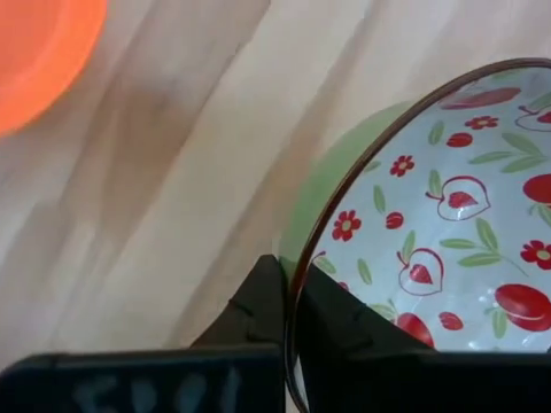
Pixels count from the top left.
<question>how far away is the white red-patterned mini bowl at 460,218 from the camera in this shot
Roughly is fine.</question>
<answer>Maybe 16 centimetres.</answer>
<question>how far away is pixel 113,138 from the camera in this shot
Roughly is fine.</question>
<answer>Maybe 17 centimetres.</answer>
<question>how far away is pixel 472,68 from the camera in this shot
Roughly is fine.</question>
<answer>Maybe 25 centimetres.</answer>
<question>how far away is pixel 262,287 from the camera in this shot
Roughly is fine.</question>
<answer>Maybe 8 centimetres.</answer>
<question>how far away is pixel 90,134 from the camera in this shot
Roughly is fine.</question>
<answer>Maybe 16 centimetres.</answer>
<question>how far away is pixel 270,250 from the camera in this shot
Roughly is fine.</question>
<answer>Maybe 22 centimetres.</answer>
